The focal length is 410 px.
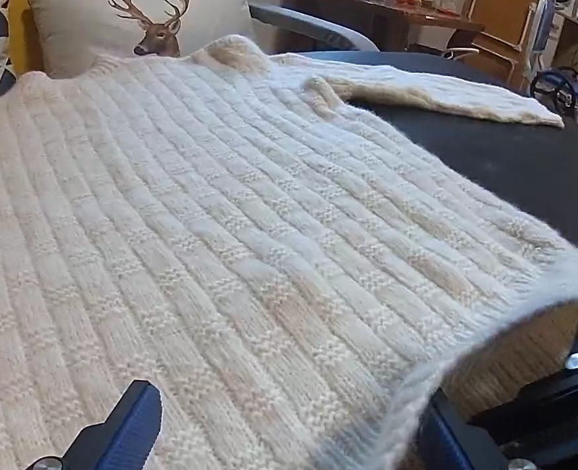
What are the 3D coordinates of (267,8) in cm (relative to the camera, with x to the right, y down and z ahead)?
(-5.1, -58.1, 92.6)

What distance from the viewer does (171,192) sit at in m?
0.236

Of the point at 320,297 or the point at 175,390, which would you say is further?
the point at 320,297

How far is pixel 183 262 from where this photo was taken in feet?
0.624

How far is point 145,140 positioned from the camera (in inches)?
11.33

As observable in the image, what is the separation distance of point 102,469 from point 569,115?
169.0 cm

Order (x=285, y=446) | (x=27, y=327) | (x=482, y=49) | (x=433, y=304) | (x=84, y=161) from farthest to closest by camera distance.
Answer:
(x=482, y=49), (x=84, y=161), (x=433, y=304), (x=27, y=327), (x=285, y=446)

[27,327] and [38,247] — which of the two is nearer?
[27,327]

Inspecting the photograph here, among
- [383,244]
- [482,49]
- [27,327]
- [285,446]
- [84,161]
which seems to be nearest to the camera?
[285,446]

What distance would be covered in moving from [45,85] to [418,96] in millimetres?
401

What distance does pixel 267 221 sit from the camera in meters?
0.219

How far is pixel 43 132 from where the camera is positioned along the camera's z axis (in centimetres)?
29.2

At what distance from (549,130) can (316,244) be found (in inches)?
18.09

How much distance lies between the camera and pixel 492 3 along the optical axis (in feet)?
5.803

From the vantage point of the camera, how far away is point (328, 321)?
16.9 centimetres

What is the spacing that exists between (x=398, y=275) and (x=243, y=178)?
0.371ft

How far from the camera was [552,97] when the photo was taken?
1.271 metres

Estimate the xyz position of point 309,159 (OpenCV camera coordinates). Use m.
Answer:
(0.014, -0.052, 0.277)

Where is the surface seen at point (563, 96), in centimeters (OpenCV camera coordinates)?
(104.9, -56.1, 124.8)

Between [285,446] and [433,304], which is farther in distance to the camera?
[433,304]

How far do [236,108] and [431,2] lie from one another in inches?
56.50

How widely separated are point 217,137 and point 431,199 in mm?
160

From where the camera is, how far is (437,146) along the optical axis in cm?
35.5
